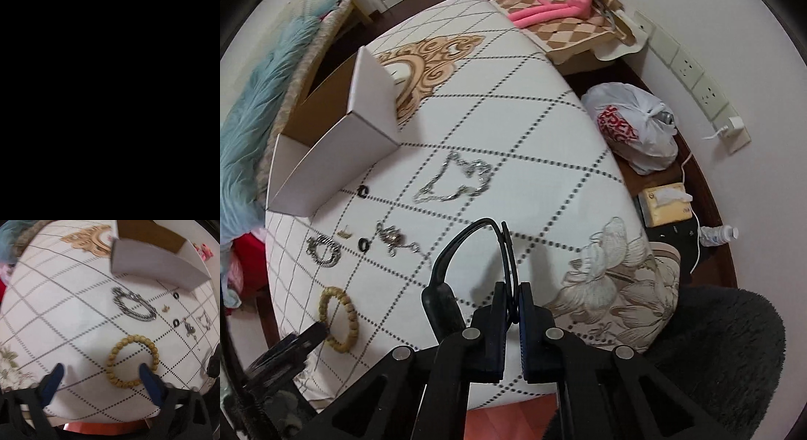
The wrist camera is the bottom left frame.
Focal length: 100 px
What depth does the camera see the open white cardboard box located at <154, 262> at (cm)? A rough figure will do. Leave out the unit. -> 11
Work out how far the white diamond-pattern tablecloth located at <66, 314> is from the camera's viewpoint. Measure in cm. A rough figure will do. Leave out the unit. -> 14
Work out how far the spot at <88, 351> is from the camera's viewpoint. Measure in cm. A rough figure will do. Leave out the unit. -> 13
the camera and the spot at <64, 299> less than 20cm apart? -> Yes.
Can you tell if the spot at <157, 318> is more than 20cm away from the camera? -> No.
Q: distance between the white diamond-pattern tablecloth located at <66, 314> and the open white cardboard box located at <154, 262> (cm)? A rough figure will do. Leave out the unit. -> 15
